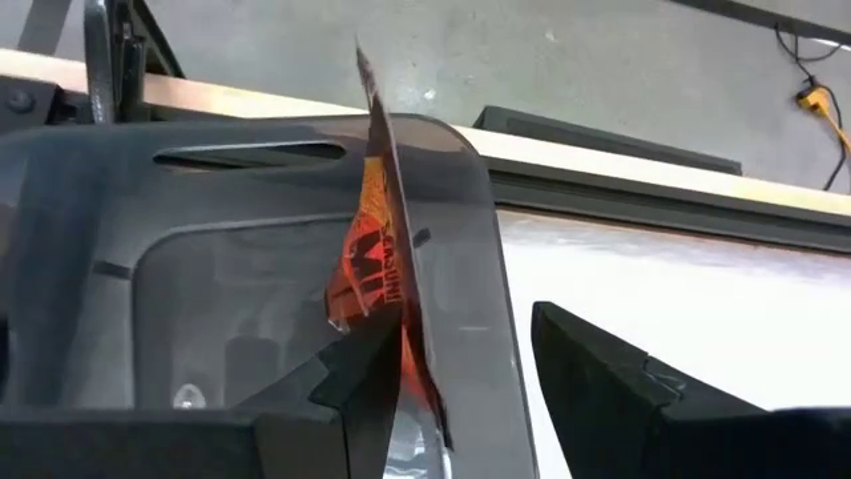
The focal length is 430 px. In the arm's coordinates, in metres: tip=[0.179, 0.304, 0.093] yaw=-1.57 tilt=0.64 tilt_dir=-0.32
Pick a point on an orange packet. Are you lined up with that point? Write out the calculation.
Orange packet: at (379, 272)
Going straight down, the gripper lands at: (448, 324)
Error right in the picture ≈ -0.020 m
Error up in the picture ≈ 0.015 m
Picture right, in the arm's axes = (cos(yaw), sin(yaw)) = (cos(-1.57), sin(-1.57)) = (0.001, -1.000)
Picture up, in the arm's axes = (-sin(yaw), cos(yaw)) = (1.000, 0.001)
Move = error right × picture right + error up × picture up = -0.020 × (0.001, -1.000) + 0.015 × (1.000, 0.001) = (0.015, 0.020) m
New position = tip + move = (0.179, 0.304) + (0.015, 0.020) = (0.194, 0.324) m
Distance to move = √(0.015² + 0.020²) = 0.025 m
Lined up (within 0.02 m)? 0.025 ≥ 0.02, so no
